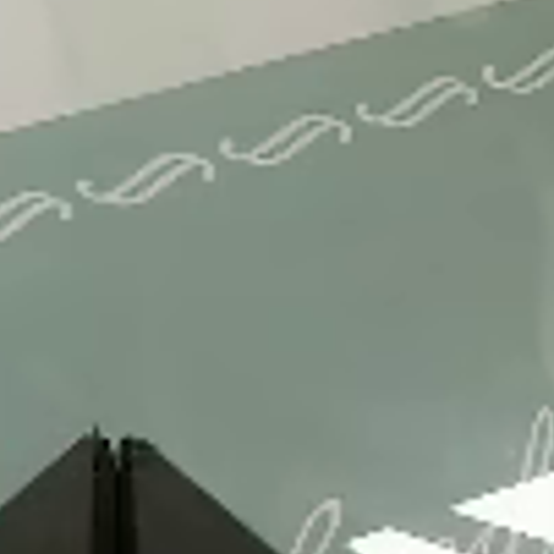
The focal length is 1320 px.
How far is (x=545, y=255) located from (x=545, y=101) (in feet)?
0.129

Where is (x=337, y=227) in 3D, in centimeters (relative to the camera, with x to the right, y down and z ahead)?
(1.4, -1.2, 31.8)

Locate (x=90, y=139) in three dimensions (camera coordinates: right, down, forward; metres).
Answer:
(-0.041, -0.030, 0.287)

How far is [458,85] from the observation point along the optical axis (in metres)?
0.324

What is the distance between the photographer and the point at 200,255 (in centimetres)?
30.4

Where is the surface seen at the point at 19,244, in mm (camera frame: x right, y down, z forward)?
(-56, -7, 285)

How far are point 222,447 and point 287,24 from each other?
0.101 metres

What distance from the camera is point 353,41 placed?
1.015 feet

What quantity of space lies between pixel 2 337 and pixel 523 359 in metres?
0.138

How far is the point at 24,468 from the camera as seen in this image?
0.296 m

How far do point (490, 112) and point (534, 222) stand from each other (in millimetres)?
32

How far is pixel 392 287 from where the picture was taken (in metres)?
0.328

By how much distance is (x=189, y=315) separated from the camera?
0.306 metres

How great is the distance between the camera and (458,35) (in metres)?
0.321

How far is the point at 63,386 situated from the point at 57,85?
0.068 metres

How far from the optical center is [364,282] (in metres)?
0.324

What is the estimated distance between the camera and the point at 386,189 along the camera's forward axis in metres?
0.321
